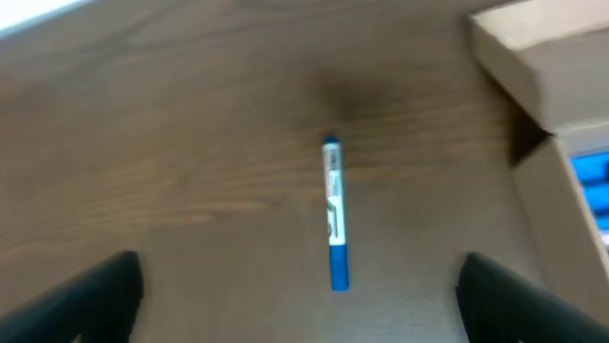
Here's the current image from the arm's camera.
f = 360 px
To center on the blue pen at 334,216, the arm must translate right.
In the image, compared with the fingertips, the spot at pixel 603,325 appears lower.
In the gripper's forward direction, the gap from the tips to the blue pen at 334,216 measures 0.189 m.
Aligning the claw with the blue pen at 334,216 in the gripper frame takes 0.034 m right and 0.127 m down.
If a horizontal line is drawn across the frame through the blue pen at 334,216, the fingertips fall below it.
